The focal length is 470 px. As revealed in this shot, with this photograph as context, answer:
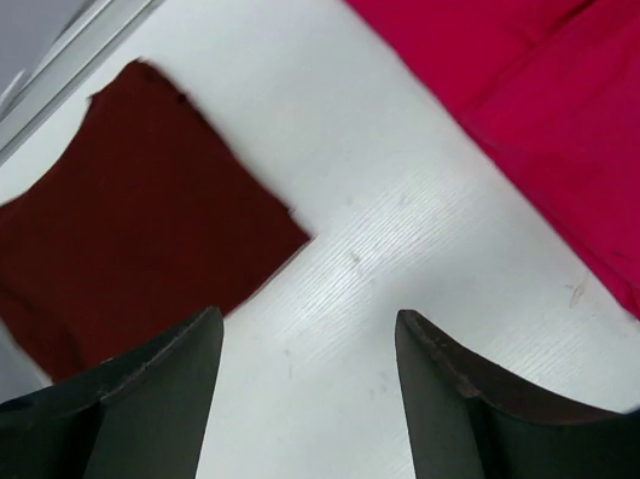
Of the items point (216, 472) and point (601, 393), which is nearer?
point (601, 393)

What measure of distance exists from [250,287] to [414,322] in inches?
10.15

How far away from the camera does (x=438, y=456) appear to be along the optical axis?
9.5 cm

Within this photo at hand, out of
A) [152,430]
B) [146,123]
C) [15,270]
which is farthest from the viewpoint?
[15,270]

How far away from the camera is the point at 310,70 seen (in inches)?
15.04

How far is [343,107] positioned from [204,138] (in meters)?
0.114

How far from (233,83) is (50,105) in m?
0.172

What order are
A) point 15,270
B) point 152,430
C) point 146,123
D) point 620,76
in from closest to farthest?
point 152,430
point 620,76
point 146,123
point 15,270

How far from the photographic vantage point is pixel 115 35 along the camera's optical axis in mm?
414

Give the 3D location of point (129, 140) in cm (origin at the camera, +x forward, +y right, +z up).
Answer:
(38.4, -15.3, 7.9)

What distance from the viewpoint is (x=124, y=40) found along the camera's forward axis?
0.413m

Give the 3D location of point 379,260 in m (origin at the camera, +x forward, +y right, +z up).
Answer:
(0.370, 0.047, -0.016)

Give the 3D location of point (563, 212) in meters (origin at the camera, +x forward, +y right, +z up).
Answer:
(0.338, 0.176, 0.019)

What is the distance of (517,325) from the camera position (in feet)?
1.142

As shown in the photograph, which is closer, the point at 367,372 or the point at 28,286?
the point at 367,372

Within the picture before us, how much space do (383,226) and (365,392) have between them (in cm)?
13.3

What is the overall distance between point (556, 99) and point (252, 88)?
231 millimetres

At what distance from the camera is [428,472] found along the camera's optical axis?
10.5 cm

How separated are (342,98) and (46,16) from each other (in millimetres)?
263

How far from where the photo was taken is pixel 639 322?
1.089 feet

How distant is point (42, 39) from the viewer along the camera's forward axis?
16.50 inches

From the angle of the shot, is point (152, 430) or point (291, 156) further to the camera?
point (291, 156)

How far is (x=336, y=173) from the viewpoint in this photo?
378 millimetres
